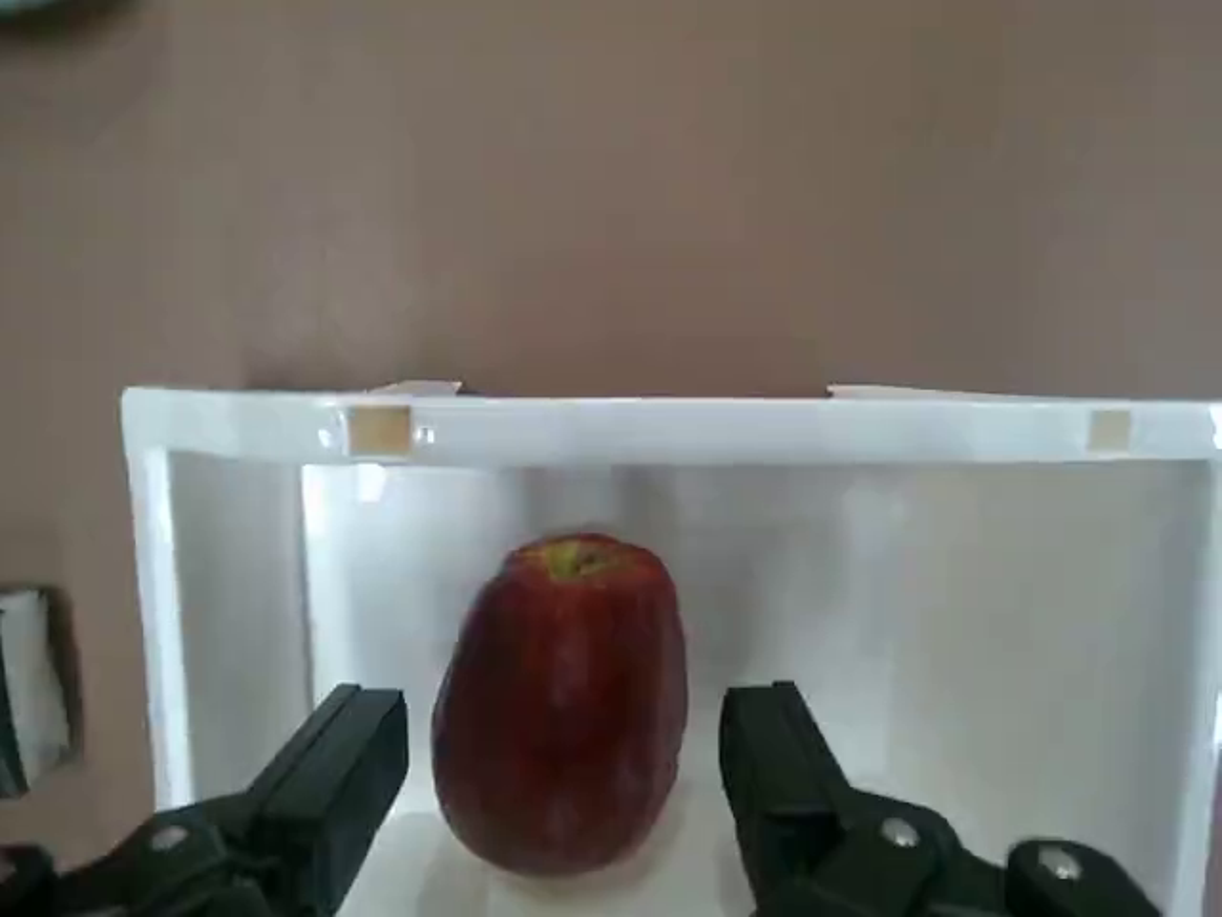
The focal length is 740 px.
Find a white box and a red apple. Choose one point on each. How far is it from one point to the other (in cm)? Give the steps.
White box: at (669, 434), depth ≈ 12.5 cm
Red apple: at (562, 703), depth ≈ 17.4 cm
Offset across the image ≈ 6.5 cm
Depth offset = 17.4 − 12.5 = 4.9 cm
Straight-line distance = √(offset across the image² + depth offset²) = √(6.5² + 4.9²) = 8.1 cm
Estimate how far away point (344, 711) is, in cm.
12.2
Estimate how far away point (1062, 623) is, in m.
0.184
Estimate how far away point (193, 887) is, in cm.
8.3
